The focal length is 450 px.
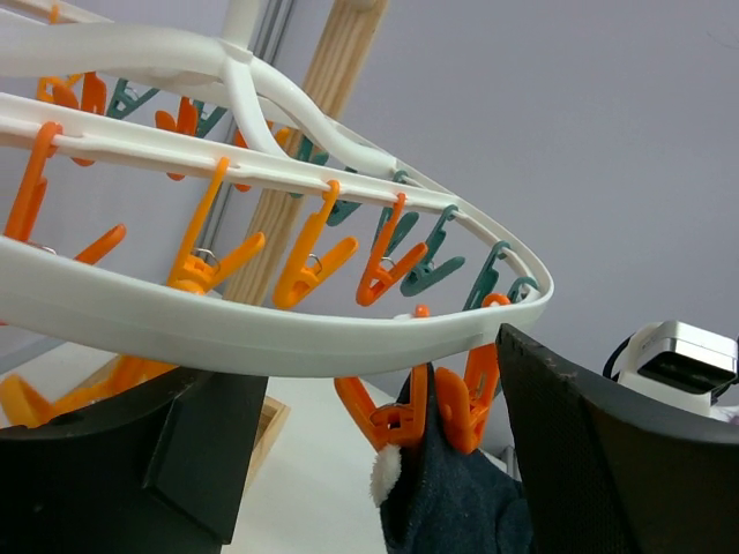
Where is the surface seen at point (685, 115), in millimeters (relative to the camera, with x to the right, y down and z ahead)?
(466, -243, 670)

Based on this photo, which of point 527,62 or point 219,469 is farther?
point 527,62

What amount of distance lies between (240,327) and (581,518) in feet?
0.252

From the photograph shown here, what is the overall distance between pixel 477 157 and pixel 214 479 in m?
0.723

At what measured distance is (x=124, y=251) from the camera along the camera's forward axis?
716 millimetres

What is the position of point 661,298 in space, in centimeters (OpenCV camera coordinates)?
(48.0, 3.5, 75.1)

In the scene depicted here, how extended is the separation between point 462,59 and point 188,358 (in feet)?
2.421

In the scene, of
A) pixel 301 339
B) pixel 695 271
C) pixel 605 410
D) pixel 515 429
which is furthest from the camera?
pixel 695 271

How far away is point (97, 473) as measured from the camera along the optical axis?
6.2 centimetres

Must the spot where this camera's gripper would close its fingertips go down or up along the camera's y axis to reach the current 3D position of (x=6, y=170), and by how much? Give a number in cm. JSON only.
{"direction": "up", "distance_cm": 12.9}

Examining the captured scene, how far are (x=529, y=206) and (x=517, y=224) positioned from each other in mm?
36

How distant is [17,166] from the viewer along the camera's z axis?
0.463 meters

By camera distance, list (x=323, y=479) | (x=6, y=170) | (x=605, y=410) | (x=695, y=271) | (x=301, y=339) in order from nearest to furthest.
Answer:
(x=605, y=410) < (x=301, y=339) < (x=6, y=170) < (x=323, y=479) < (x=695, y=271)

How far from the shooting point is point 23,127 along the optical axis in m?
0.118

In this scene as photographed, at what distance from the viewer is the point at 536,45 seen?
0.685 m

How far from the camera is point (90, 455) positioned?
0.198ft

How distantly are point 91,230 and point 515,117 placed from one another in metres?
0.656

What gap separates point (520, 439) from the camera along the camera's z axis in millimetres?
121

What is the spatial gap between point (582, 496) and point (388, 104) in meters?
0.752

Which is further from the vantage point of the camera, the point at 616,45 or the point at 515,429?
the point at 616,45

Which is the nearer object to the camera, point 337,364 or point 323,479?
point 337,364

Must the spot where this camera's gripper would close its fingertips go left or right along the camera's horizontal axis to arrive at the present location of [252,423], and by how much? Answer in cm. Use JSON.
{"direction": "left", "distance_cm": 3.6}

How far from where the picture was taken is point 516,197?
0.755 meters

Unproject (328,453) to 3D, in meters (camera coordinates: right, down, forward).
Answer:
(-0.071, 0.267, 0.684)

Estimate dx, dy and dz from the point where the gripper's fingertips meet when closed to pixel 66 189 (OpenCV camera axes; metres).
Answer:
(-0.381, -0.127, 0.399)

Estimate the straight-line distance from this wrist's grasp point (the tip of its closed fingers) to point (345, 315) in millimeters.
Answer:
748

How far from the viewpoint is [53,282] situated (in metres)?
0.085
